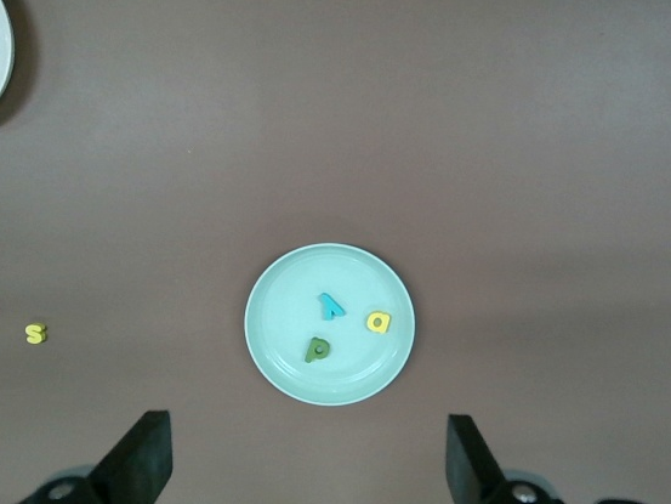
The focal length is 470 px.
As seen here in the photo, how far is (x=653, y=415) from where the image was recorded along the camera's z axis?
1.897 ft

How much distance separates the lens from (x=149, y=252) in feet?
1.853

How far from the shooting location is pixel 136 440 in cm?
12.9

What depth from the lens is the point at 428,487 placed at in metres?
0.610

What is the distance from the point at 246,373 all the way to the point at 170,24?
1.358 ft

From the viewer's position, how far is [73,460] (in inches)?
24.51

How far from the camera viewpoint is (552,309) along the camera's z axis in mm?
558

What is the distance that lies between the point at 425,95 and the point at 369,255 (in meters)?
0.188

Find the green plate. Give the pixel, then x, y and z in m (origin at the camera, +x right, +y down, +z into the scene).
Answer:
(277, 346), at (-0.071, 0.115, 0.573)

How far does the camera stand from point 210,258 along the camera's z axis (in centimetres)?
56.3

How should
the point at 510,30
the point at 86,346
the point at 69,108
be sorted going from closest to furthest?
the point at 510,30 < the point at 69,108 < the point at 86,346

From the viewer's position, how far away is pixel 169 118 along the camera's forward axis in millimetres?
534

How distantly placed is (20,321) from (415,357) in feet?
1.623

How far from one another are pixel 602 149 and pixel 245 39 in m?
0.417

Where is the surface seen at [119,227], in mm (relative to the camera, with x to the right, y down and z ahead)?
(-257, -29, 560)

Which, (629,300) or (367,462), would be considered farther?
(367,462)

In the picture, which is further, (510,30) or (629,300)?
(629,300)

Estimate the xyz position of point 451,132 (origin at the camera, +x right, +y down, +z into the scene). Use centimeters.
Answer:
(13.1, -13.4, 52.5)
